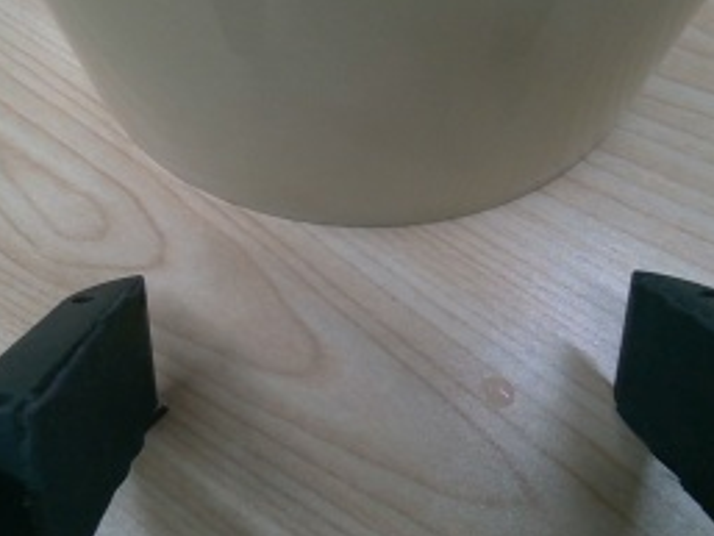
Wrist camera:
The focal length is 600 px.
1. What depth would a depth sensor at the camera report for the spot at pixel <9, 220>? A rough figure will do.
approximately 115 millimetres
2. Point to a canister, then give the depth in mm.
<373, 56>, 76 millimetres
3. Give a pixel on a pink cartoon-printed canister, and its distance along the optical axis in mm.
I don't see any pink cartoon-printed canister in this image.
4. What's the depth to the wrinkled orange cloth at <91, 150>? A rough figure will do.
I can't see the wrinkled orange cloth here.
